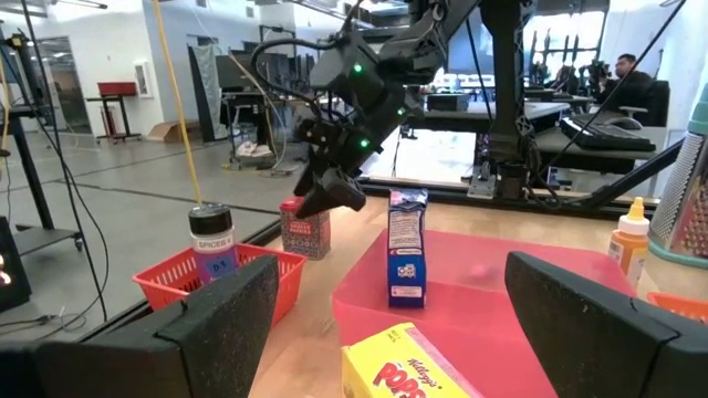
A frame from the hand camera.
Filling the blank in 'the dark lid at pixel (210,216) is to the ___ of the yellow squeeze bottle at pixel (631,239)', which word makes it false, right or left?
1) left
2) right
2)

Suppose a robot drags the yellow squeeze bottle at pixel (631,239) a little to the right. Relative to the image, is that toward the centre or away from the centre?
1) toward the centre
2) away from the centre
2)

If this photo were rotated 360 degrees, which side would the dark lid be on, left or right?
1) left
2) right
1)

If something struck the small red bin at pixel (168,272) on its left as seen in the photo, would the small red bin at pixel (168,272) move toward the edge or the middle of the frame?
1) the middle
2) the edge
1)

